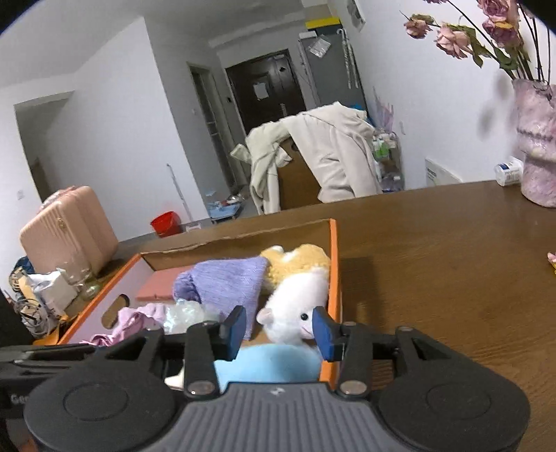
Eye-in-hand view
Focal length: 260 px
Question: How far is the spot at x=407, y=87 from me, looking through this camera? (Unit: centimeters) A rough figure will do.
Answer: approximately 111 centimeters

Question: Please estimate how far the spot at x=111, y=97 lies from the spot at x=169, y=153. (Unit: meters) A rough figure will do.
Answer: approximately 1.13 meters

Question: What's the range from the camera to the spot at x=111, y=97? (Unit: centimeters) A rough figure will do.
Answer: approximately 218 centimeters

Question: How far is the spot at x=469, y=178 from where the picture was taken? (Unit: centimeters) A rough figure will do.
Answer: approximately 76 centimeters

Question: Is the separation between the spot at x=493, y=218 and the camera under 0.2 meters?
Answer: no

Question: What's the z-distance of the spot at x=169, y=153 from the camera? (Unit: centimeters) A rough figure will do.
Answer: approximately 254 centimeters

